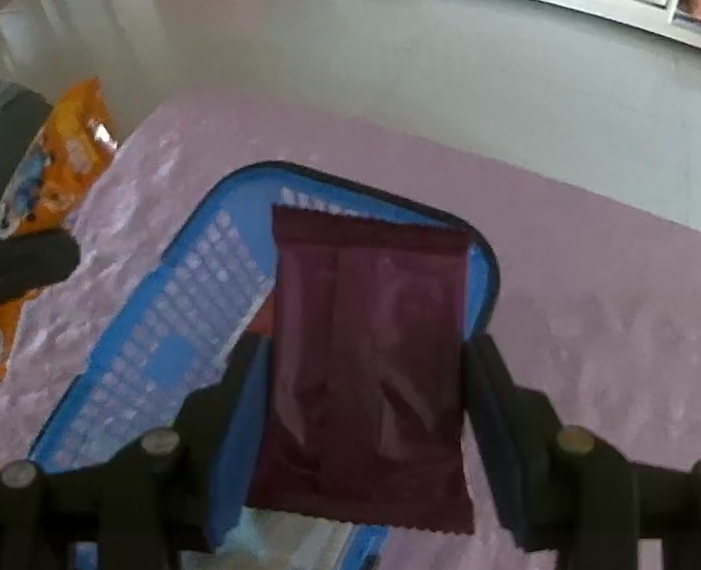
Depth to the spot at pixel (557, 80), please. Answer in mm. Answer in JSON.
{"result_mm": 1129}
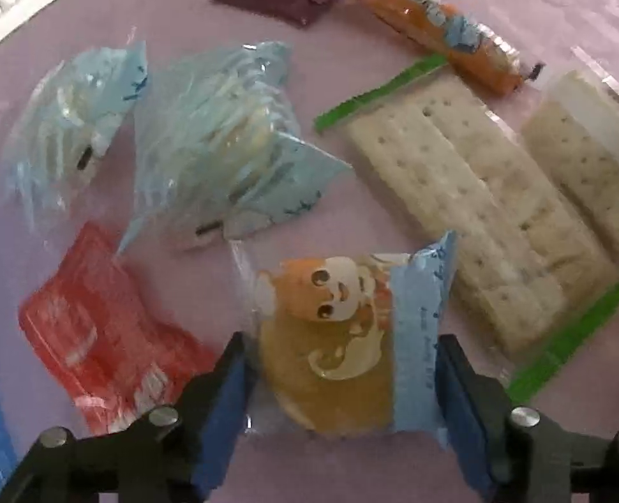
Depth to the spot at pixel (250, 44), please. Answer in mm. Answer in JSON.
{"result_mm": 177}
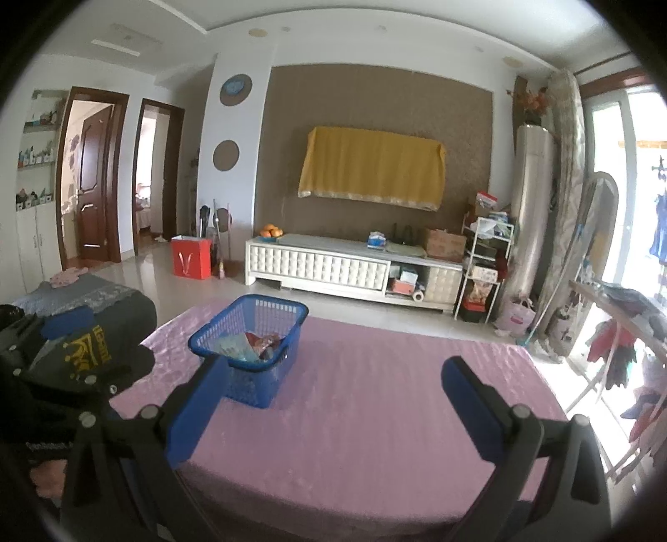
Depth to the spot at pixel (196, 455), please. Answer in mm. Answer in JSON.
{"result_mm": 298}
